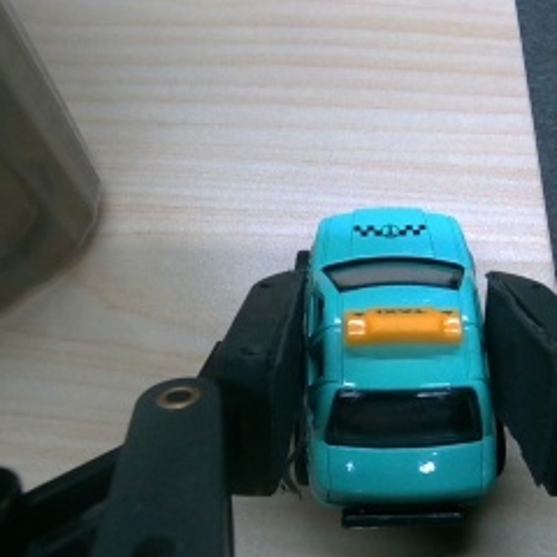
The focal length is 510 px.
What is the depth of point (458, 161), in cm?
14.5
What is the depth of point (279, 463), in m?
0.077
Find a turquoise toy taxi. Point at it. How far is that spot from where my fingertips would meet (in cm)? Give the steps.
Where the fingertips would meet: pixel (391, 307), depth ≈ 11.2 cm
Turquoise toy taxi: pixel (398, 435), depth ≈ 8.1 cm
Ahead = object depth - fingertip depth = 8.1 - 11.2 = -3.1 cm
Right of the fingertips ≈ -0.1 cm
Down from the fingertips ≈ 1.9 cm
Straight-line distance = sqrt(ahead^2 + right^2 + down^2) = sqrt((-3.1)^2 + (-0.1)^2 + 1.9^2) = 3.6 cm
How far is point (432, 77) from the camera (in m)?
0.159
